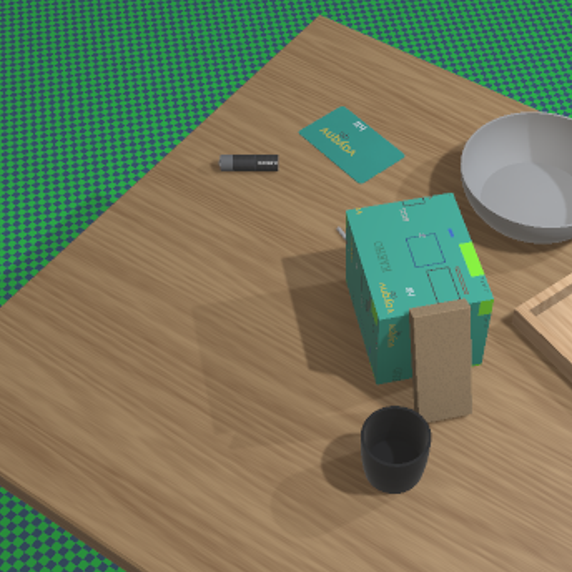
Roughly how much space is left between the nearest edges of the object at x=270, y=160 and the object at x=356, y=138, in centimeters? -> 3.7 centimetres.
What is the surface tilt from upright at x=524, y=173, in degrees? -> 90 degrees.
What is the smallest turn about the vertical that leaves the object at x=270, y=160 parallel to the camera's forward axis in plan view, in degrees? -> 85 degrees.
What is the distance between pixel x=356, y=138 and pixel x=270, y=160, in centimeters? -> 8.6 centimetres.
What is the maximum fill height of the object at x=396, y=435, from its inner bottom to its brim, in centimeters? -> 3.9 centimetres.
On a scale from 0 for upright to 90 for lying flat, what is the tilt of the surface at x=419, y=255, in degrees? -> 90 degrees.
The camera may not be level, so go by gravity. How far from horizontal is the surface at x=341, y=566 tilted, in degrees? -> 0 degrees.
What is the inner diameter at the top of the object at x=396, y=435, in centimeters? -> 4.4 centimetres.
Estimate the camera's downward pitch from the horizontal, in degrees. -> 51 degrees.
